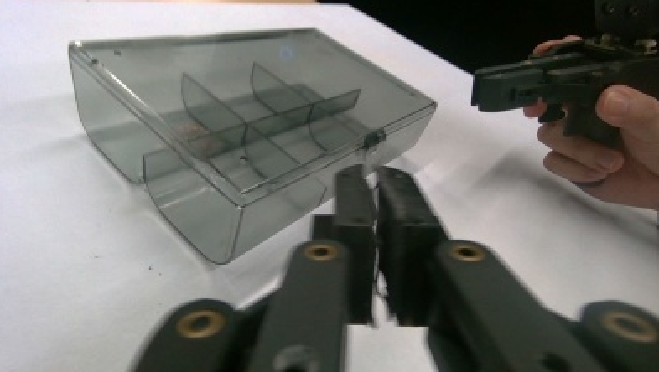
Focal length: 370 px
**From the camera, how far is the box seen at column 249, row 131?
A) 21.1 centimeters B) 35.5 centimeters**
A)

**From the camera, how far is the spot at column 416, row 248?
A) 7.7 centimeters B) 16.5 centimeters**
A)

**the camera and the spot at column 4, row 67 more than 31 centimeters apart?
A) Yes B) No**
B)

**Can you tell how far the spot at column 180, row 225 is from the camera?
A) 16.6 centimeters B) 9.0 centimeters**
A)

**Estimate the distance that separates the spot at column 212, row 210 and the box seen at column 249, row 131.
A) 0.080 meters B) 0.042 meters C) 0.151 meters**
A)

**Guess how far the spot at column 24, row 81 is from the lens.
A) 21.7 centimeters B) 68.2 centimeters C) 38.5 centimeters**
A)

